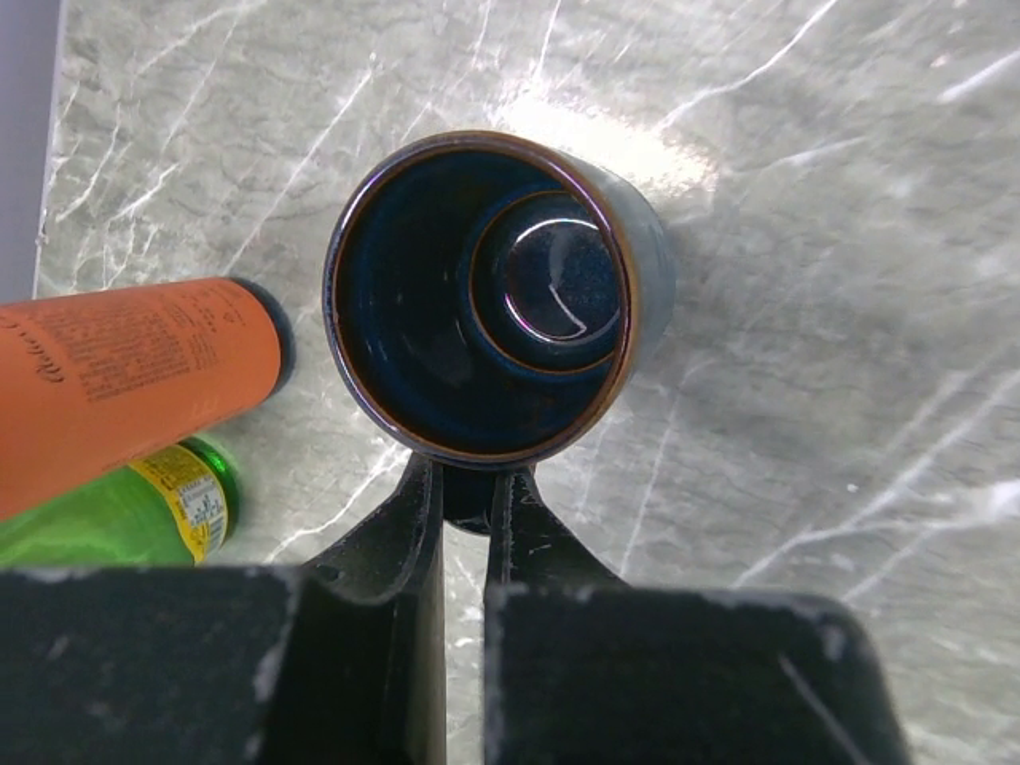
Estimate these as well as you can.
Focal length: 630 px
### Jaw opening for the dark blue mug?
approximately 6.4 centimetres

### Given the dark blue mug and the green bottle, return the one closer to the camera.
the dark blue mug

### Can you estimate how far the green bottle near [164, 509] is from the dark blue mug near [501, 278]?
approximately 16.6 centimetres

